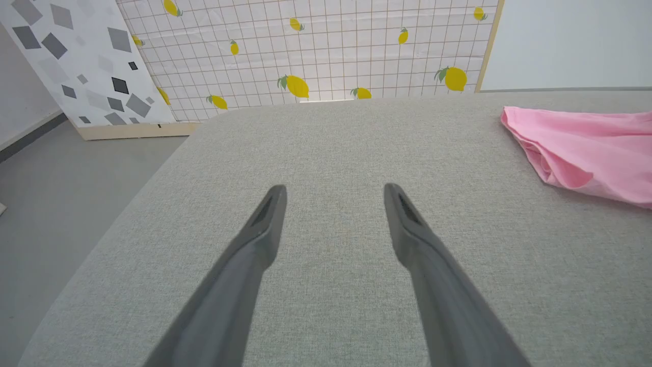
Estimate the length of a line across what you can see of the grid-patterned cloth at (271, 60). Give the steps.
Real size ≈ 124.0 cm
Opposite edges: (144, 60), (482, 60)
Size in the image = 482 − 144 = 338 px
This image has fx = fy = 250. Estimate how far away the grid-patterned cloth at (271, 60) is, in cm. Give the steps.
Depth = focal length × real size ÷ size in the image = 250 × 124.0 ÷ 338 = 91.7 cm
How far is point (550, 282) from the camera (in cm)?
18.7
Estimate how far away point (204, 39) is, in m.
0.865
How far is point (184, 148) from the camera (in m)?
0.418
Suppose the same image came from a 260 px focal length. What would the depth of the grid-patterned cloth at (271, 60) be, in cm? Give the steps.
Depth = focal length × real size ÷ size in the image = 260 × 124.0 ÷ 338 = 95.4 cm
